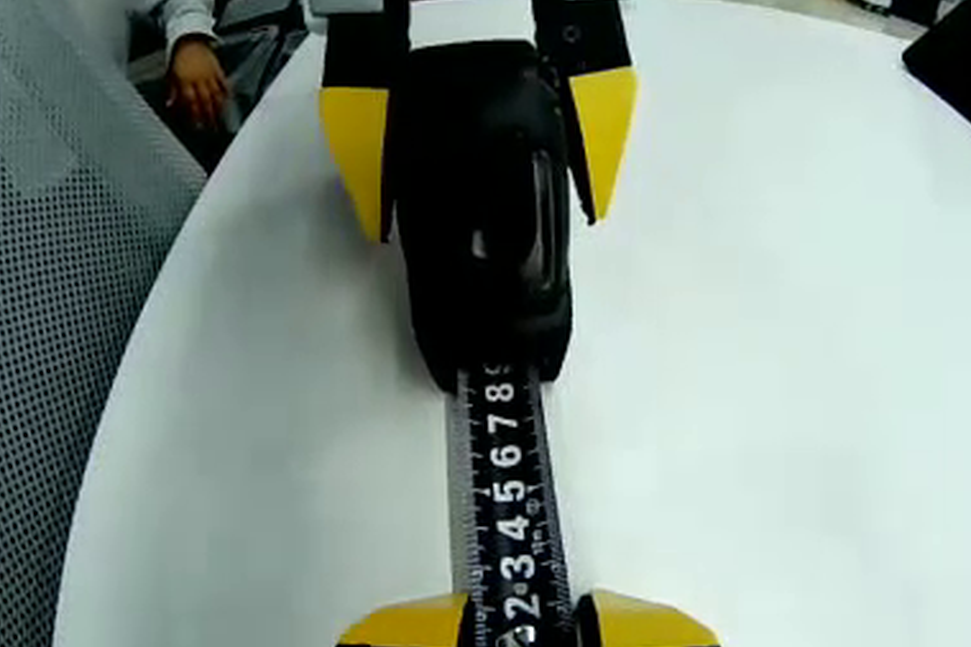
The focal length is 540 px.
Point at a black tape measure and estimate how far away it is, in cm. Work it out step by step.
Location: (519, 558)
Endpoints: (467, 535), (557, 528)
Size in the image = sqrt((557 - 467)^2 + (535 - 528)^2) = 90 px
Real size: about 2.1 cm
Distance = focal length * real size / size in the image = 540 * 2.1 / 90 = 12.6 cm
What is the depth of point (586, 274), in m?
0.197
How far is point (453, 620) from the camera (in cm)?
9.0
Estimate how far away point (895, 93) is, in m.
0.329
